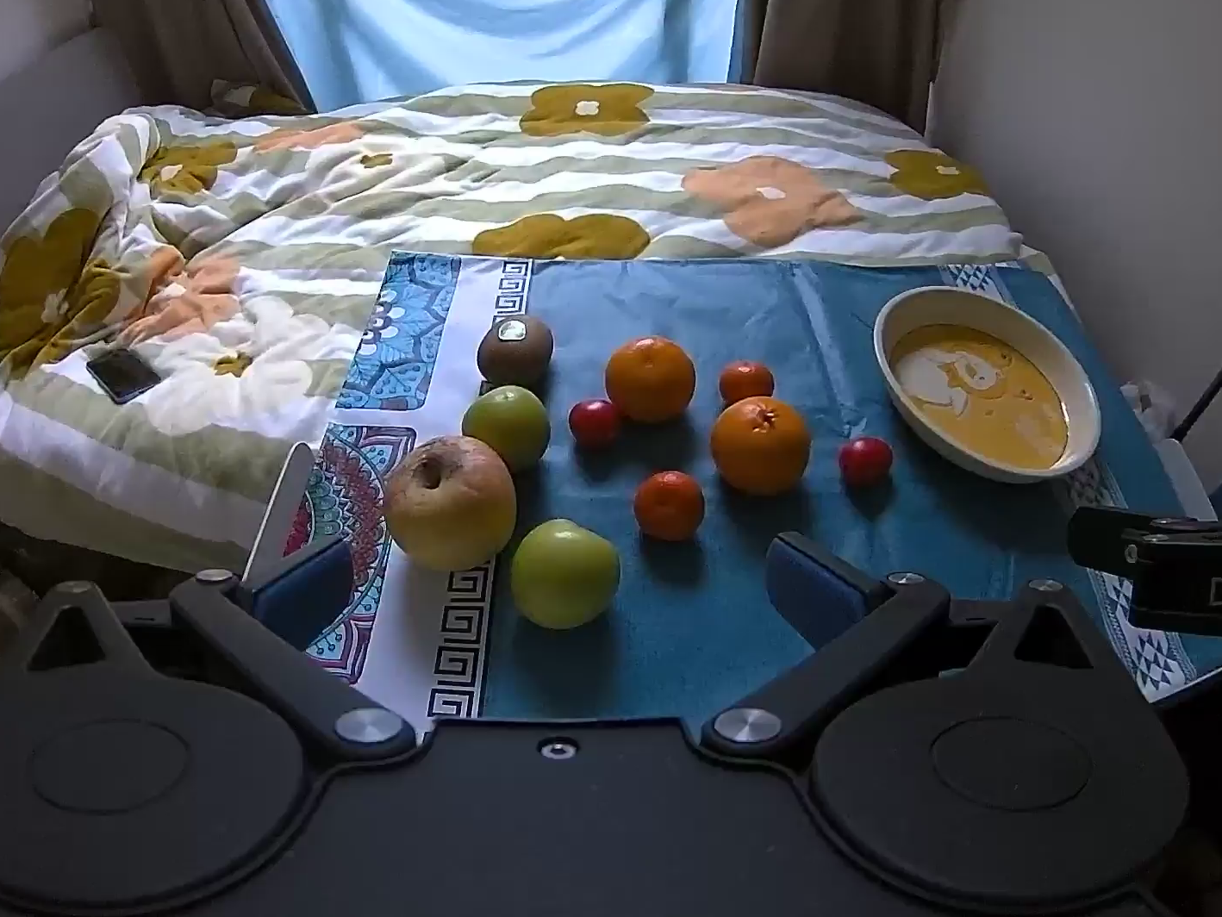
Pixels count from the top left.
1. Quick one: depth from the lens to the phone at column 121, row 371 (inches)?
30.8
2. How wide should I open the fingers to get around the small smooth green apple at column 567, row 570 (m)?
0.054
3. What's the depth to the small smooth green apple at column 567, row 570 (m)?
0.306
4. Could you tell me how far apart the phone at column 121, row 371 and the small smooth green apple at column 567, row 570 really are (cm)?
80.7
